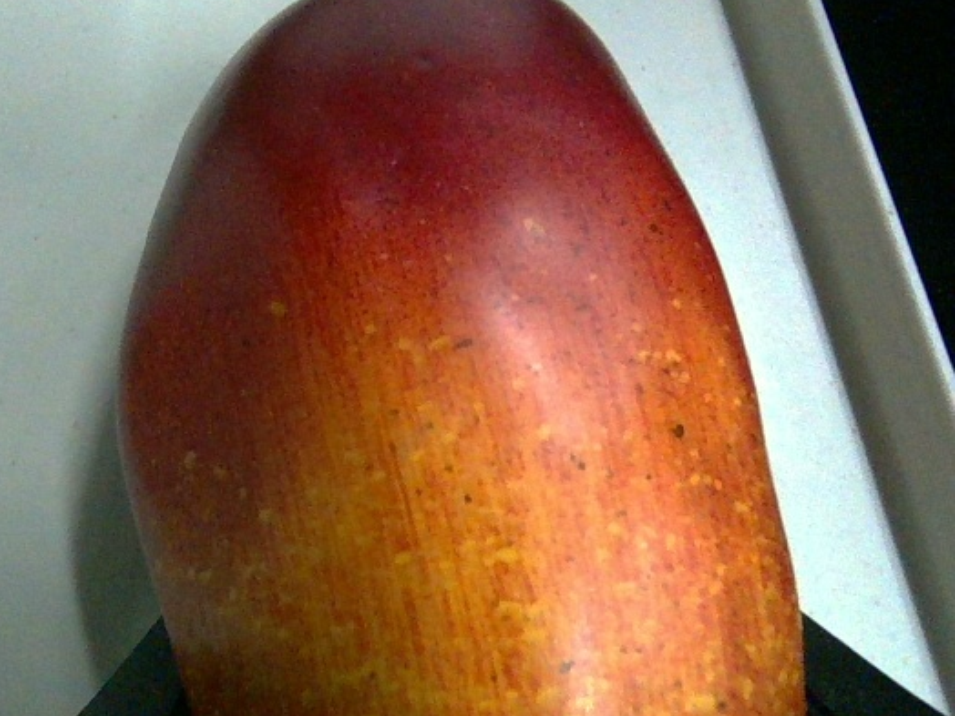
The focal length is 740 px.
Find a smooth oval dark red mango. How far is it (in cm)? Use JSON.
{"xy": [441, 445], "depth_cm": 5.5}
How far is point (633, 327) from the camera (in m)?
0.060
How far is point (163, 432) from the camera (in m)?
0.065
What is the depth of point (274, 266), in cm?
6.1
